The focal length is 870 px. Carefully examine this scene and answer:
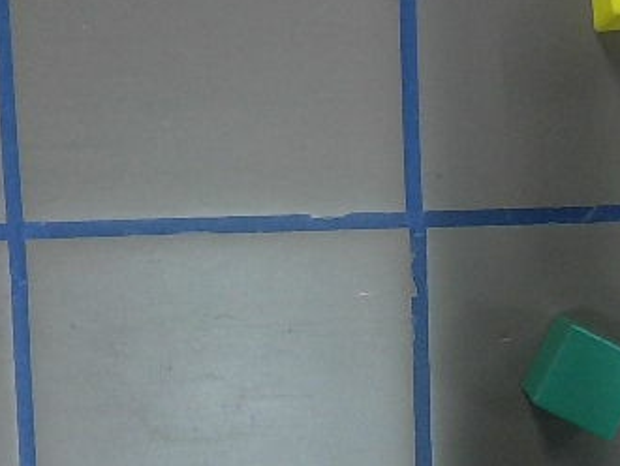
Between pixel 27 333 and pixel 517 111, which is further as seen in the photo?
pixel 27 333

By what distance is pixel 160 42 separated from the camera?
0.536 meters

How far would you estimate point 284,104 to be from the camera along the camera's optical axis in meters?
0.529

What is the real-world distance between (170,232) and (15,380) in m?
0.132

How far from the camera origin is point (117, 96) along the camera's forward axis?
54.0cm

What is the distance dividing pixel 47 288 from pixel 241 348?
0.402ft

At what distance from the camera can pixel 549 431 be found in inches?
20.37

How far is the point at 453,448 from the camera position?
524mm

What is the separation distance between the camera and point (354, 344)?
0.529 metres

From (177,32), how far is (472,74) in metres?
0.177

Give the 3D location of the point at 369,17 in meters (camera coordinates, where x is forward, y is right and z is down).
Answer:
(0.522, 0.036, -0.128)

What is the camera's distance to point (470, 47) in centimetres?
51.6

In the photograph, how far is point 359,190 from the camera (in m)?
0.526

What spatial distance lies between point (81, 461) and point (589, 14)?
0.410 m

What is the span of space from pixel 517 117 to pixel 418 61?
68mm

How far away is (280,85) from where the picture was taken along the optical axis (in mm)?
529

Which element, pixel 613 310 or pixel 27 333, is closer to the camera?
pixel 613 310

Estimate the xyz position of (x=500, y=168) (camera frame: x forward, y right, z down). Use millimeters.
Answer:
(516, 114, -39)

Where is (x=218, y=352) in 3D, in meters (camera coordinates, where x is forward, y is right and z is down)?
(0.538, -0.055, 0.073)

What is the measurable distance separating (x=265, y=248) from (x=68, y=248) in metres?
0.119
